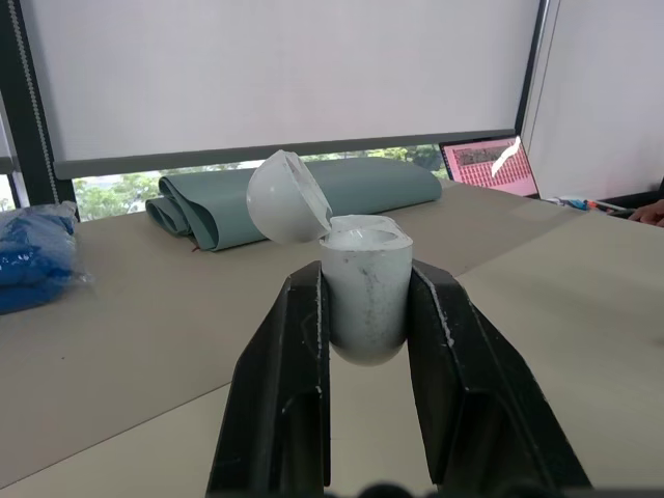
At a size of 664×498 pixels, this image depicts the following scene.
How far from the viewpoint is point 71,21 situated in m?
0.589

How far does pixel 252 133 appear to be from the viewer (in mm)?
817

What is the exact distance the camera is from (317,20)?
32.41 inches

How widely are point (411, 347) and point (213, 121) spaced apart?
0.766 m

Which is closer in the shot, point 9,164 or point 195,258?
point 195,258

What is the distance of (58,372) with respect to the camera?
0.818 ft

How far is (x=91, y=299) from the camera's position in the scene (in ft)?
1.099

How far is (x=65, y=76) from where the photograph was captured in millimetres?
606

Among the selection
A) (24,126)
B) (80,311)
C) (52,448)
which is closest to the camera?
(52,448)

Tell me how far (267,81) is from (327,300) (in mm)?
808

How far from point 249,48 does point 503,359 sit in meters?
0.822

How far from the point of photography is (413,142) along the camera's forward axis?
1089 mm

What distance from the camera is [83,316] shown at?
31.0cm

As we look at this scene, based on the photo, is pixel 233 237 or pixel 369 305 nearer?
pixel 369 305

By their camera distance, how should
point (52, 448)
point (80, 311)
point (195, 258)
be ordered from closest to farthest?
point (52, 448), point (80, 311), point (195, 258)

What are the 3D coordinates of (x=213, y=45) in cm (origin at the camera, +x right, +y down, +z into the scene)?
(-21.5, -36.3, 72.1)

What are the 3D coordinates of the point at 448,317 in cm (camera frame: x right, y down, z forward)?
(2.0, 1.2, 7.0)

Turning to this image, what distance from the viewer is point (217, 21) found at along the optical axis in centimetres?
71.2

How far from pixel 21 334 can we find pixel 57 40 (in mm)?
506

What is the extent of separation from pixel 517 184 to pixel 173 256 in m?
0.999

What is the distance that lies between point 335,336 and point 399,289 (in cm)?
1.7

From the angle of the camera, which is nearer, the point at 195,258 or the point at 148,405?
the point at 148,405

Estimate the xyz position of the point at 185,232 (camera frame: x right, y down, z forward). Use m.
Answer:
(-0.169, -0.019, 0.463)
